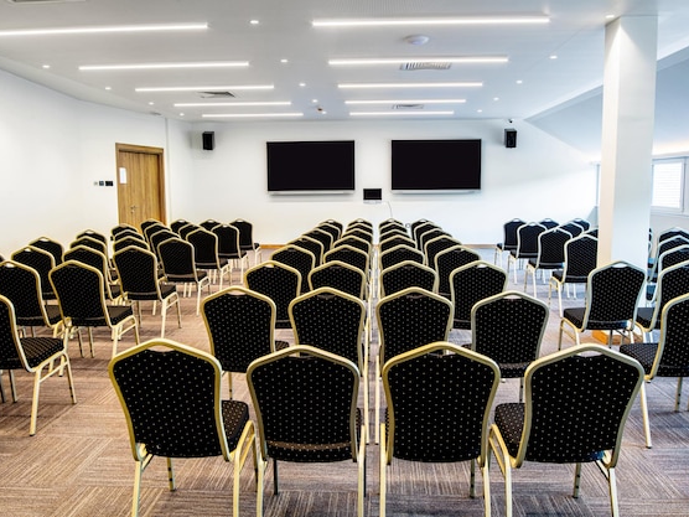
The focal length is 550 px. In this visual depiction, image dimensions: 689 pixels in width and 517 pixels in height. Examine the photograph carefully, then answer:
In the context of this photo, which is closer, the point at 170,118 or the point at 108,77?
the point at 108,77

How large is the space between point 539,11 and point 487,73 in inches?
131

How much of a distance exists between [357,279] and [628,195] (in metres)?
3.67

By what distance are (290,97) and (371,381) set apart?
8.11 m

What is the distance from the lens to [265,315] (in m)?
3.83

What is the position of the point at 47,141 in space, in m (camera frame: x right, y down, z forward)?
(-5.55, -2.18, 10.45)

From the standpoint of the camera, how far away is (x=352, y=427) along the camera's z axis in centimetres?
263

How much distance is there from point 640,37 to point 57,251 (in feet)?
25.2

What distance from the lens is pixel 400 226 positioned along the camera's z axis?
33.7ft

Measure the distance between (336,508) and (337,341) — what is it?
1119 mm

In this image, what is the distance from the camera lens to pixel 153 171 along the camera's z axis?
15.1 metres

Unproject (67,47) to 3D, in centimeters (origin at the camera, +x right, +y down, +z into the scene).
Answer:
(-365, -278, 736)

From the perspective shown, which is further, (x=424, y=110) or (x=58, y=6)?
(x=424, y=110)

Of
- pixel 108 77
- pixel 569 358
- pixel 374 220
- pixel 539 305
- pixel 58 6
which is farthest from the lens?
pixel 374 220

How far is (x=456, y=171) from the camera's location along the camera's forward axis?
15827 mm

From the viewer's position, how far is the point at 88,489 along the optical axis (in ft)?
10.9

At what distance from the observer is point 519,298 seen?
3595 millimetres

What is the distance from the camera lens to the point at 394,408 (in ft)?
8.41

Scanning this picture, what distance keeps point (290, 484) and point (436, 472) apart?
906 mm

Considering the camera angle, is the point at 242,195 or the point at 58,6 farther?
the point at 242,195

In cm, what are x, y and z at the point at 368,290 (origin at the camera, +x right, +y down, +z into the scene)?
(30, 40, 688)

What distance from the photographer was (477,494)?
3192mm

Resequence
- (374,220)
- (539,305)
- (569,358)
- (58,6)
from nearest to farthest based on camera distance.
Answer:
(569,358), (539,305), (58,6), (374,220)
